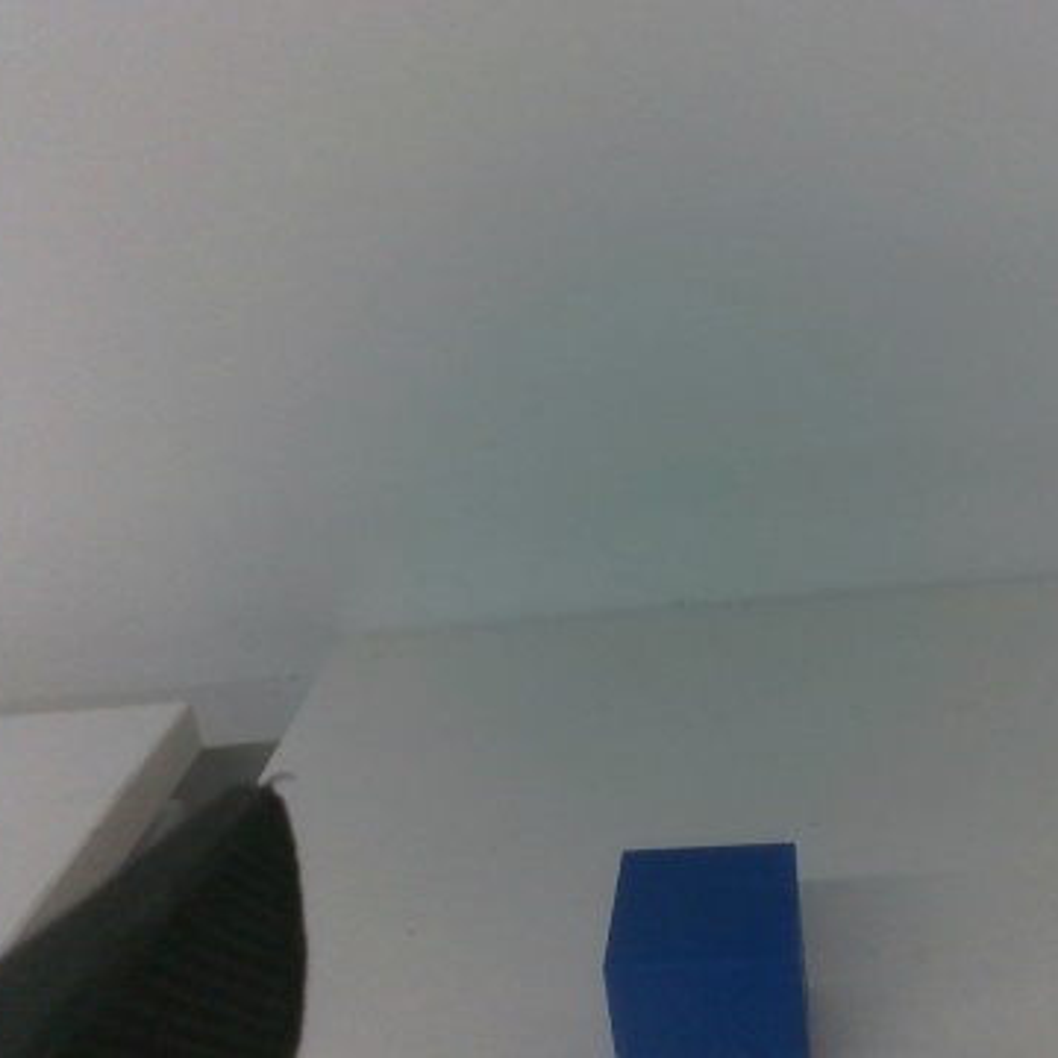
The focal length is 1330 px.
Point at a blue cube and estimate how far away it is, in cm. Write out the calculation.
Position in the image: (709, 947)
Edge pixels: (606, 950), (800, 950)
Apparent size = 800 - 606 = 194 px
Actual size: about 5.0 cm
Depth = focal length * actual size / apparent size = 1330 * 5.0 / 194 = 34.3 cm
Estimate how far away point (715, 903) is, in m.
0.355
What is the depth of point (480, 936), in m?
0.436
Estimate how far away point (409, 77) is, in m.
0.559
